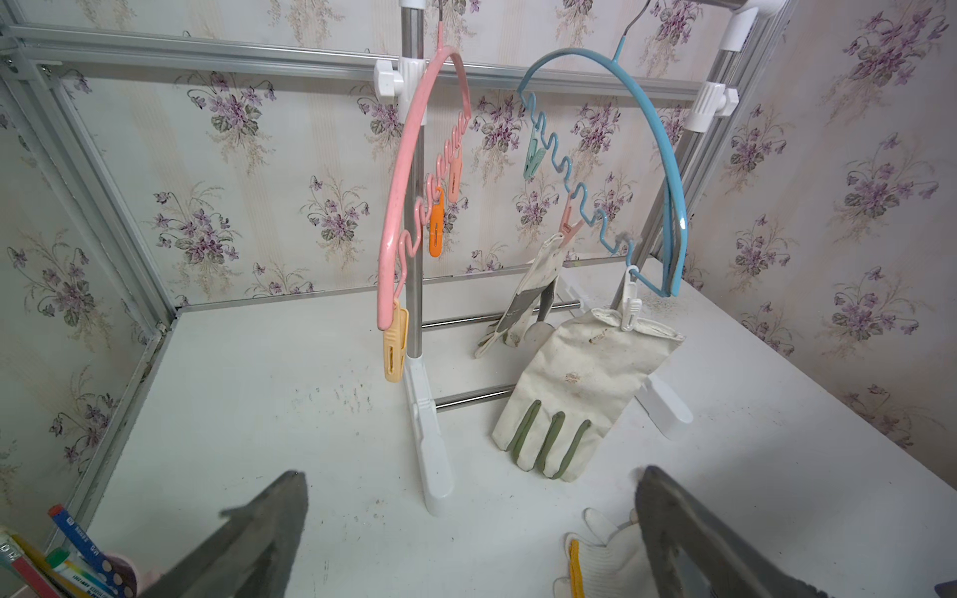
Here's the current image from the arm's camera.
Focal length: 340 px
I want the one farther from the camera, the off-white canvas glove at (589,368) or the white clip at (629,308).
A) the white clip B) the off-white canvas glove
B

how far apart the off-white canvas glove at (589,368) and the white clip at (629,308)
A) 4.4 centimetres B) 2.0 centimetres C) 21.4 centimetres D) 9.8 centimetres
D

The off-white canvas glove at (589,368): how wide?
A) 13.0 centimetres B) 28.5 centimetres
A

